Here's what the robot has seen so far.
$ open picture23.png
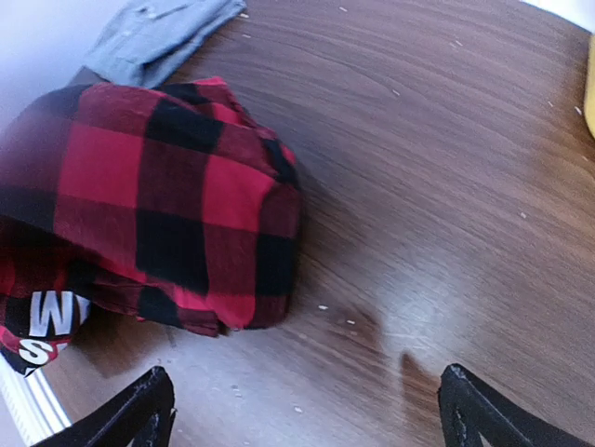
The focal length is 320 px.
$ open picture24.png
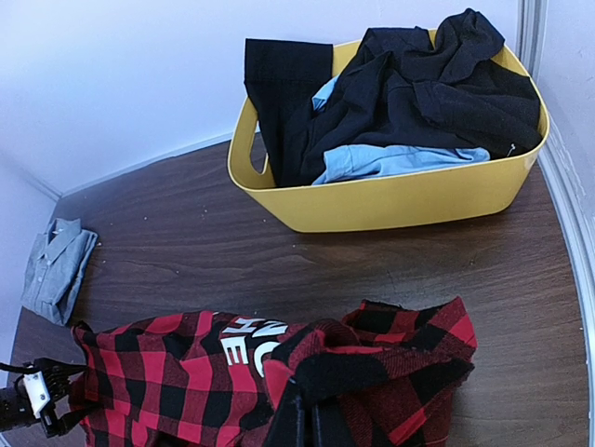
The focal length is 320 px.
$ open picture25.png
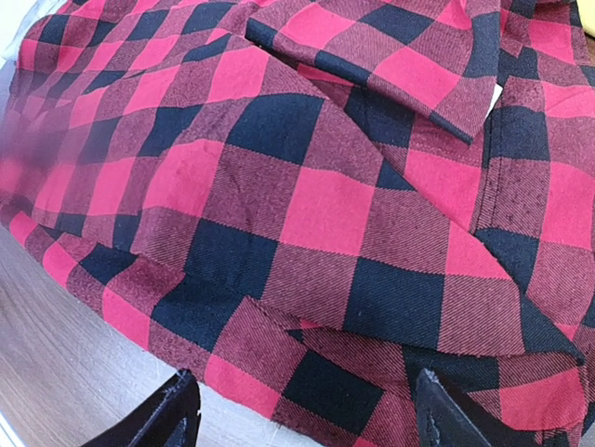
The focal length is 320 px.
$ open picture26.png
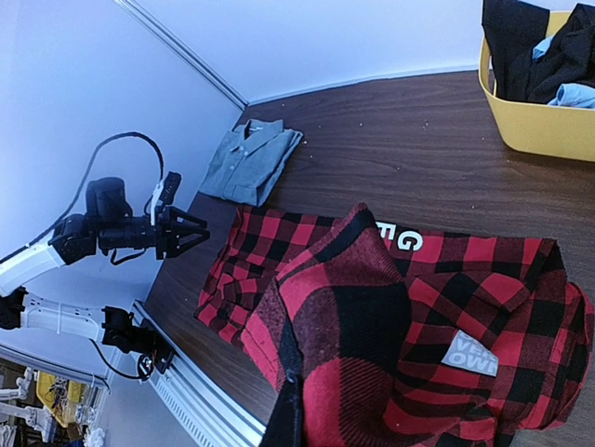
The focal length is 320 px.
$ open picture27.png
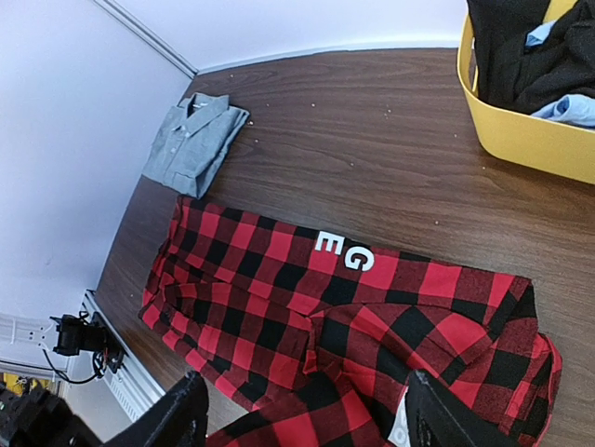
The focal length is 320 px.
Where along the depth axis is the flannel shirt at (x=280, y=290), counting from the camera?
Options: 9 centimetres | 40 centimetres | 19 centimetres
40 centimetres
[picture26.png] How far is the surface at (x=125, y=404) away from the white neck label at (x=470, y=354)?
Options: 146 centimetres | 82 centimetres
82 centimetres
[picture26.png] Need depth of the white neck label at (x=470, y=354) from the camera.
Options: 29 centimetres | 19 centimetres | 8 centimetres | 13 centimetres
29 centimetres
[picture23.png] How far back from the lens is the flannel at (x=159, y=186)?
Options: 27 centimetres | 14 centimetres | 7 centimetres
14 centimetres
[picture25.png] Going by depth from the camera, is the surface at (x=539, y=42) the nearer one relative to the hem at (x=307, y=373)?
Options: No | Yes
No
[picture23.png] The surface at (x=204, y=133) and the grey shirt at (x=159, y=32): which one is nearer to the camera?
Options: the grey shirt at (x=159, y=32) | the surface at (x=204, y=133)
the surface at (x=204, y=133)
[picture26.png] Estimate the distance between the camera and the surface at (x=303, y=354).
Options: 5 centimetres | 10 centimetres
10 centimetres
